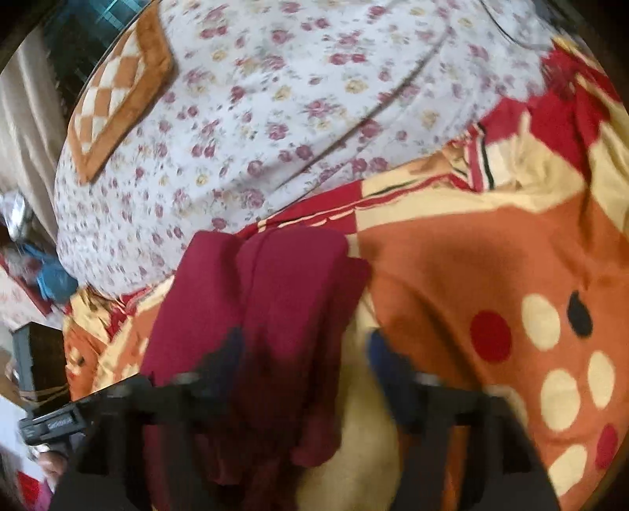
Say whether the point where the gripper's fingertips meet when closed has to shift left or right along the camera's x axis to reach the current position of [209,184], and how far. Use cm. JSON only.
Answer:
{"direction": "left", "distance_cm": 13.9}

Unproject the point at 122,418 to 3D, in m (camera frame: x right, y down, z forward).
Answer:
(-0.057, 0.047, 0.049)

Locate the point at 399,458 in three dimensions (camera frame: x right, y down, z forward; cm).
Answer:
(4.9, 9.7, 8.8)

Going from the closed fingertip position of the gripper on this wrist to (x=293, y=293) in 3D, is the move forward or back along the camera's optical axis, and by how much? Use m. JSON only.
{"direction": "forward", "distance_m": 0.023}

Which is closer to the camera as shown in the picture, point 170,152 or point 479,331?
point 479,331

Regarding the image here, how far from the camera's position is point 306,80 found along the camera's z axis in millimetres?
246

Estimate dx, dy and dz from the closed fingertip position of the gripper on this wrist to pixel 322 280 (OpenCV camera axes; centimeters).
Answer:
(1.0, -2.9, 2.2)

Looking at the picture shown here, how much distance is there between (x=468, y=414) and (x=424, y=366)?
0.059 metres

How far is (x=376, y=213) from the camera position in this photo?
236 millimetres

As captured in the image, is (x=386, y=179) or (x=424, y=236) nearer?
(x=424, y=236)

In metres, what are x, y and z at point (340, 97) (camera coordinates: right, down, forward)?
(0.045, -0.209, 0.239)

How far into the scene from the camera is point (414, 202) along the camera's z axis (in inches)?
8.48

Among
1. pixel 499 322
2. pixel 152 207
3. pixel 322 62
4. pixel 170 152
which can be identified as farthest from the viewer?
pixel 152 207

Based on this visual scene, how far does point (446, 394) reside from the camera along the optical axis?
65 millimetres

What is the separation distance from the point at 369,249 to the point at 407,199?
7.7cm

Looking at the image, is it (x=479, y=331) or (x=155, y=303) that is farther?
(x=155, y=303)

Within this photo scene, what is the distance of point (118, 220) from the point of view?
1.406 feet

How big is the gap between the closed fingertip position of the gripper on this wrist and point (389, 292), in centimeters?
6.7

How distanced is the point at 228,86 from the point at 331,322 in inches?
14.12

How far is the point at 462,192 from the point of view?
0.183 metres

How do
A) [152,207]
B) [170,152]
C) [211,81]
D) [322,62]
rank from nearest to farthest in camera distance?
[322,62] < [211,81] < [170,152] < [152,207]

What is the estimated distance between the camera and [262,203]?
328 mm

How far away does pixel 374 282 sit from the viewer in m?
0.173

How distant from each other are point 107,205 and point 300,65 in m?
0.517

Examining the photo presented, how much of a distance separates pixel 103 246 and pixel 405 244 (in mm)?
691

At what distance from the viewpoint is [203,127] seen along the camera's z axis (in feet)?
1.025

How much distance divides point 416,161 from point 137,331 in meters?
0.520
